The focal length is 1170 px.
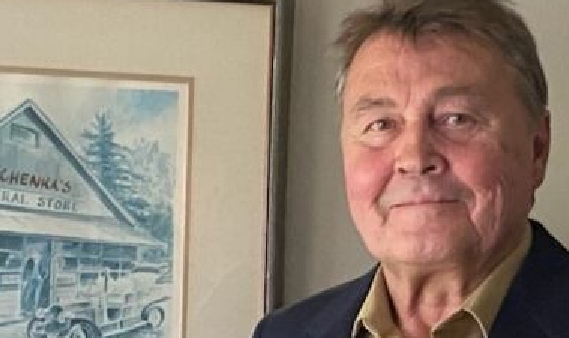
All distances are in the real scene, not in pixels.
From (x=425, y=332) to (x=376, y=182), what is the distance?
0.51 feet

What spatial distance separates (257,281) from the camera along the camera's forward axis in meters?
1.33

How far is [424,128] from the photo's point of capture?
1054mm

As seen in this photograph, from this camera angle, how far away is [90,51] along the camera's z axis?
1.31 m

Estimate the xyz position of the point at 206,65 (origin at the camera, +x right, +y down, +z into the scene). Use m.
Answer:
(-0.09, -0.12, 1.33)

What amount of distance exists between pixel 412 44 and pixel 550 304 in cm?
27

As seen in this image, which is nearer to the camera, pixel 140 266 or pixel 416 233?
pixel 416 233

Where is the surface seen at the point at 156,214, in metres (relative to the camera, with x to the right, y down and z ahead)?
(-0.14, 0.05, 1.32)

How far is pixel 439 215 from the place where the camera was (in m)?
1.04

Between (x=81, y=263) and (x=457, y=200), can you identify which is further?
(x=81, y=263)

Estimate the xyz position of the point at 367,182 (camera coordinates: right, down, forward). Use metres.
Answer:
(0.08, 0.01, 1.08)

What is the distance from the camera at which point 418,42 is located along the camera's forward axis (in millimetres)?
1074

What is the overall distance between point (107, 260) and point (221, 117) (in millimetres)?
206

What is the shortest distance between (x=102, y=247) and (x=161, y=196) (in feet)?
0.29

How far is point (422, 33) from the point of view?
3.53 feet

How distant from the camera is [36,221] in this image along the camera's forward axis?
1290 millimetres

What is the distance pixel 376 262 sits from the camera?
1383 millimetres

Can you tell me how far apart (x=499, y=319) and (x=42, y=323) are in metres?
0.52

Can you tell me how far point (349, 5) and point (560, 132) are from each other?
297 mm

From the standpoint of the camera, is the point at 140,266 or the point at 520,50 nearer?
the point at 520,50

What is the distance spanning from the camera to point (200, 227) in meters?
1.32
